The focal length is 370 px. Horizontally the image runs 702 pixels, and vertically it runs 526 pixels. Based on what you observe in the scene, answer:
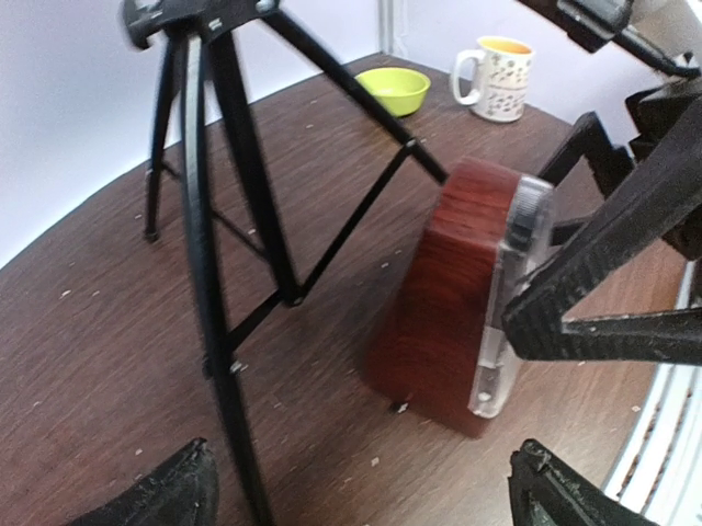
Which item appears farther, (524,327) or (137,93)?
(137,93)

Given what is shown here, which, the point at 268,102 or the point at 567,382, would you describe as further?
the point at 268,102

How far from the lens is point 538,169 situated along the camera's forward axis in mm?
445

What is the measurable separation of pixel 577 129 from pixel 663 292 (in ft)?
0.988

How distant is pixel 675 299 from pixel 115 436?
579mm

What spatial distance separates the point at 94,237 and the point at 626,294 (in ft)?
2.117

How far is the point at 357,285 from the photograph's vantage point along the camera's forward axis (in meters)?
0.341

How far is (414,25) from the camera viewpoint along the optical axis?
2.273ft

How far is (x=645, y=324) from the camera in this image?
2.95 inches

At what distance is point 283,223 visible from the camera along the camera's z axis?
0.398m

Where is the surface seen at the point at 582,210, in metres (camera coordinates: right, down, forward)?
(0.275, -0.078, 0.395)

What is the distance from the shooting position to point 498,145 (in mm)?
480

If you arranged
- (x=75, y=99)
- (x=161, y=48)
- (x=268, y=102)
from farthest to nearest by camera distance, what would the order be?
1. (x=268, y=102)
2. (x=161, y=48)
3. (x=75, y=99)

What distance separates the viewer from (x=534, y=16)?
499 millimetres

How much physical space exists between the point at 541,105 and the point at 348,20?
433mm

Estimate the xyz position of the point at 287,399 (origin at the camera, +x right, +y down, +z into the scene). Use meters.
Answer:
(-0.057, 0.099, 0.277)

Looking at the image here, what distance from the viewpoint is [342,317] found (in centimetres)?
32.2
